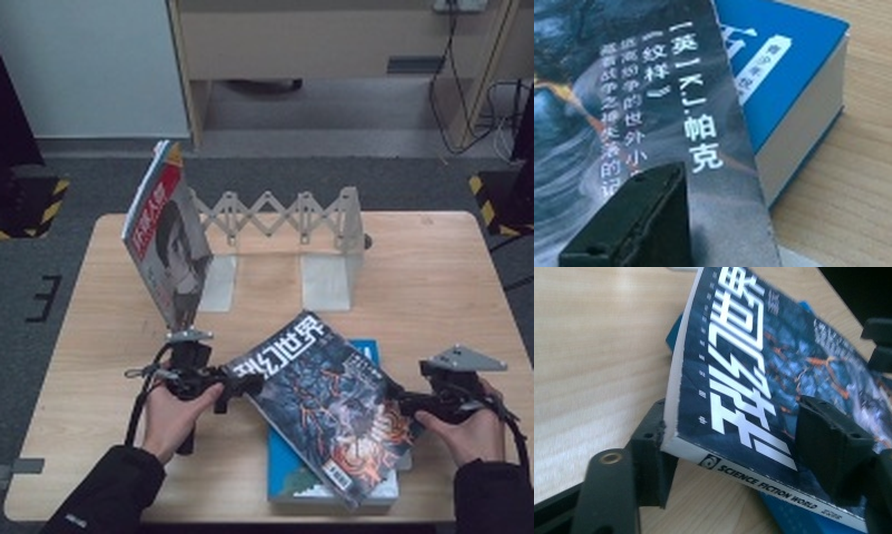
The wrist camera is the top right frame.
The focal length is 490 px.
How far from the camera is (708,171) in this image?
0.105 meters

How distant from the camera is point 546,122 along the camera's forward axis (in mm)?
128

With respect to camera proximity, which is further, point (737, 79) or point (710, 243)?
point (737, 79)

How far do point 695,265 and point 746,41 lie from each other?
86 millimetres

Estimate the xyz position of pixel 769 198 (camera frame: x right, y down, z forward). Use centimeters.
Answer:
(1.8, 2.1, 15.5)

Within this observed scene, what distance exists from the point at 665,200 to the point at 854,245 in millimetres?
92

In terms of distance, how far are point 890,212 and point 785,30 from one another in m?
0.070

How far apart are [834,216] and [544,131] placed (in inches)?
3.70

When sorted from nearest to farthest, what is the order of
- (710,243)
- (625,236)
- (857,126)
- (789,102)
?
1. (625,236)
2. (710,243)
3. (789,102)
4. (857,126)

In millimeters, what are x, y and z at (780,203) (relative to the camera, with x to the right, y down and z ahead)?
(24, 25, 171)

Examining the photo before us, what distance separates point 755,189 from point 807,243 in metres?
0.068

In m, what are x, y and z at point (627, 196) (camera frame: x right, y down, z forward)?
(-0.014, 0.011, 0.087)

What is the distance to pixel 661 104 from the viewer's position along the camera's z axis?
0.402ft

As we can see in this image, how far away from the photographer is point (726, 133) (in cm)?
11.0

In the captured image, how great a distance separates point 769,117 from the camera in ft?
0.451

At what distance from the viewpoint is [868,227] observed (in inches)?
6.18

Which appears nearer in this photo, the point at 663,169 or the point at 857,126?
the point at 663,169

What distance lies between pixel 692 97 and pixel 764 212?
0.125ft

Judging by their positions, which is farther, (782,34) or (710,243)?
(782,34)

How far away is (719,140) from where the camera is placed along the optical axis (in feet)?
0.357

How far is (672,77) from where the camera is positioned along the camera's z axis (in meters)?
0.130

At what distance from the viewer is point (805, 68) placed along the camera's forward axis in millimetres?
147

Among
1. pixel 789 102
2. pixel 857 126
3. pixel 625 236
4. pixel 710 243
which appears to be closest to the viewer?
pixel 625 236
